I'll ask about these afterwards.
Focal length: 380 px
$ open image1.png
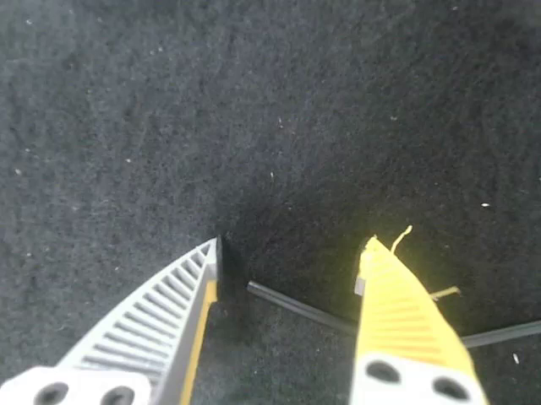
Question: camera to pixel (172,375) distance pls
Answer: 7.8 cm.

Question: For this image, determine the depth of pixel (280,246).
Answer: 12.3 cm.

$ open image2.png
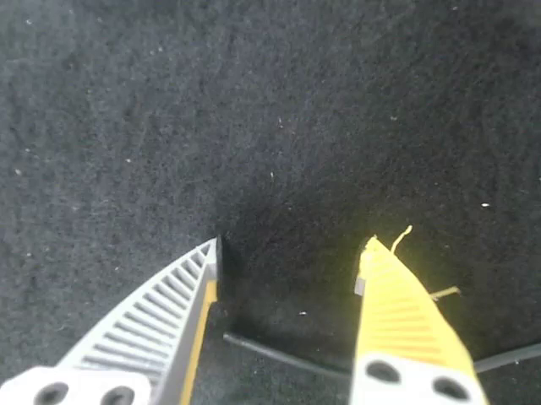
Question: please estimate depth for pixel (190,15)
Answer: 10.8 cm.

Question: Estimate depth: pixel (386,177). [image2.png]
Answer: 11.9 cm.

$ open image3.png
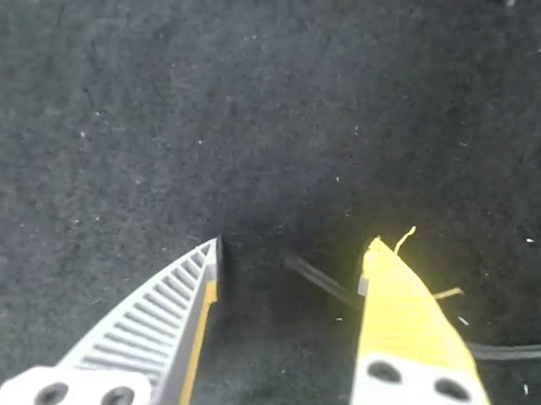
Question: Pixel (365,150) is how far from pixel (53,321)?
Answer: 11.2 cm.

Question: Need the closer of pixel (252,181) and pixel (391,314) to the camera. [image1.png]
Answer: Pixel (391,314).

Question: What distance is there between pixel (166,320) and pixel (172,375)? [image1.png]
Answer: 1.4 cm.

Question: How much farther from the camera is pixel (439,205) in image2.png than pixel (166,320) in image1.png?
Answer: 3.2 cm.

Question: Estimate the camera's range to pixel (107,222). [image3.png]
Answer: 11.8 cm.

